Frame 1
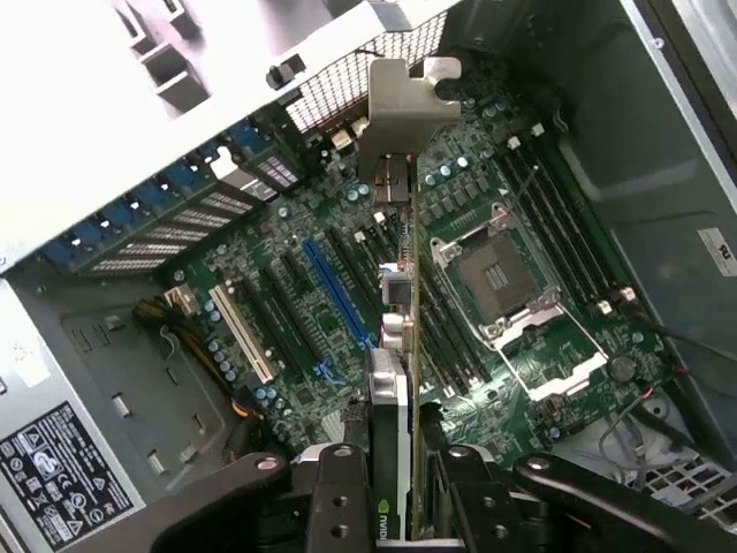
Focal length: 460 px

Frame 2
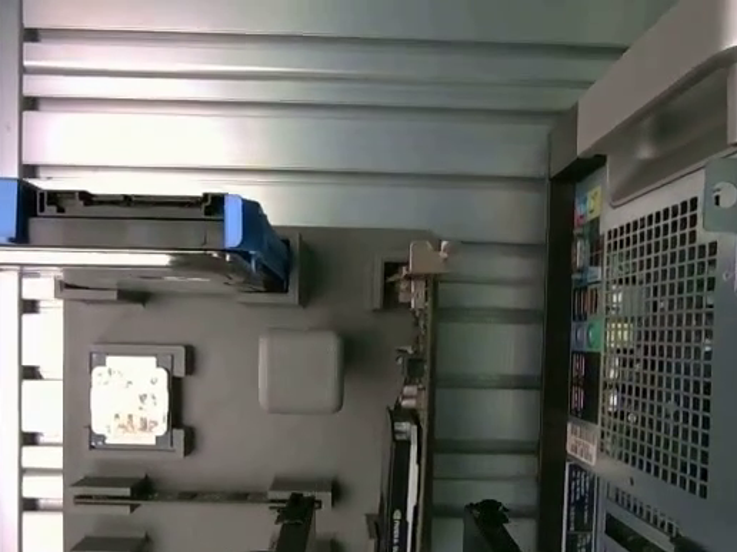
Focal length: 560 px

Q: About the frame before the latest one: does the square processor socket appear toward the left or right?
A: right
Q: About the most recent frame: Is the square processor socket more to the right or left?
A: left
